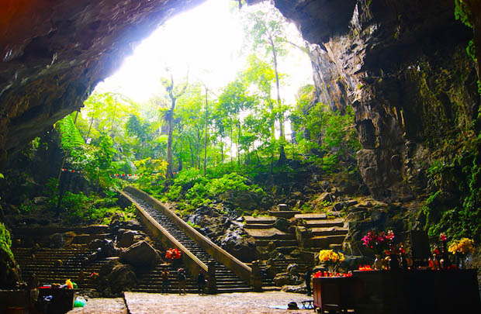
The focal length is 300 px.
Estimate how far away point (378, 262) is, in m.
6.88
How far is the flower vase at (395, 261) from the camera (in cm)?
614.8
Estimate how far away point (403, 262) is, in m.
6.28
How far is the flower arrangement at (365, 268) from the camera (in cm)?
698.4
